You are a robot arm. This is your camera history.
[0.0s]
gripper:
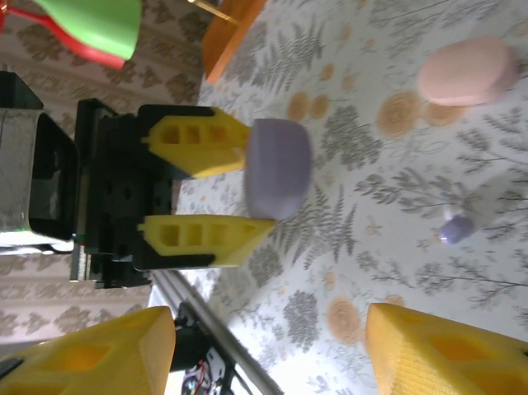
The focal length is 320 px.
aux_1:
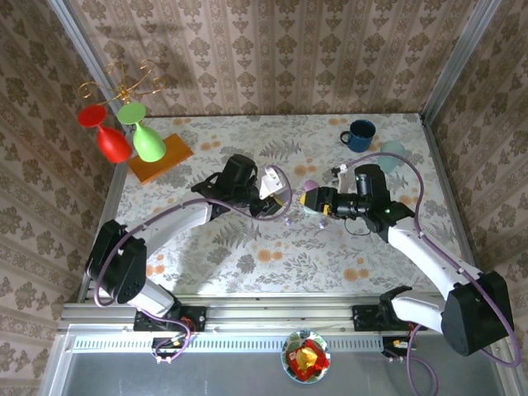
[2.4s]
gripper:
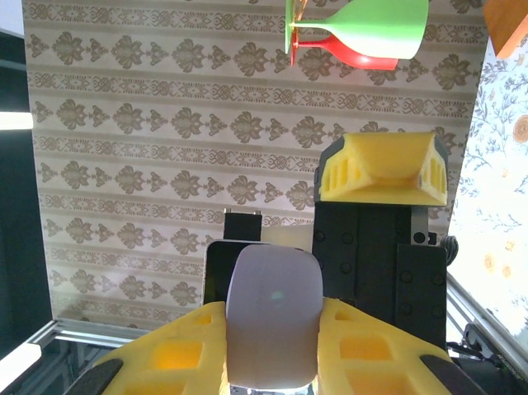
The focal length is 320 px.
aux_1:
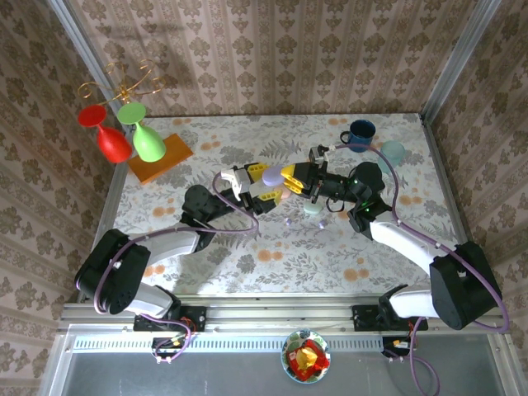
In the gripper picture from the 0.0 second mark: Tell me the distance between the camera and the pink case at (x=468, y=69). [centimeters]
About 21.1 centimeters.
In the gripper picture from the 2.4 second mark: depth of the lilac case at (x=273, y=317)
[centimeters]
About 8.0 centimeters.
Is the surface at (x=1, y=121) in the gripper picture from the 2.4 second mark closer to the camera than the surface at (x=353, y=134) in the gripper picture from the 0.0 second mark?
No.
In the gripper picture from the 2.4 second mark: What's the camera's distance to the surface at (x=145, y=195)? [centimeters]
About 76.8 centimeters.
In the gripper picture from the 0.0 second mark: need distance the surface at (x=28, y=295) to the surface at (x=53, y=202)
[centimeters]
About 71.8 centimeters.
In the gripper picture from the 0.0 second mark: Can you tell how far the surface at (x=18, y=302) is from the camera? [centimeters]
About 65.5 centimeters.
